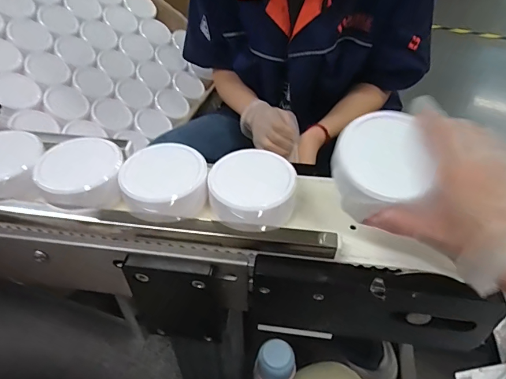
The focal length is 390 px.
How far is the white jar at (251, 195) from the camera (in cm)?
34.1
